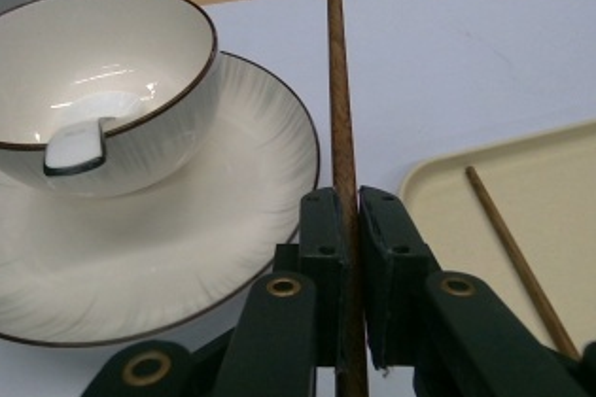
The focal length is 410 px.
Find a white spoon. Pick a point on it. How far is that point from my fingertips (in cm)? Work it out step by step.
Where the fingertips would meet: at (339, 225), depth ≈ 11.4 cm
White spoon: at (78, 146), depth ≈ 12.5 cm
Ahead = object depth − fingertip depth = 12.5 − 11.4 = 1.1 cm
Right of the fingertips ≈ -7.9 cm
Down from the fingertips ≈ -2.3 cm
Total distance = √(ahead² + right² + down²) = √(1.1² + (-7.9)² + (-2.3)²) = 8.3 cm
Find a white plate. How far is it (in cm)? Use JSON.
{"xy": [140, 256], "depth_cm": 19.4}
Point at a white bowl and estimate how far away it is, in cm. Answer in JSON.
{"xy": [74, 67], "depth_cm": 21.3}
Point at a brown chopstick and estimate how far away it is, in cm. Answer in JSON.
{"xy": [337, 86], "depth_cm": 11.4}
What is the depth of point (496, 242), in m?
0.203
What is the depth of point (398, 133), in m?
0.251
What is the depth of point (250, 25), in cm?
31.7
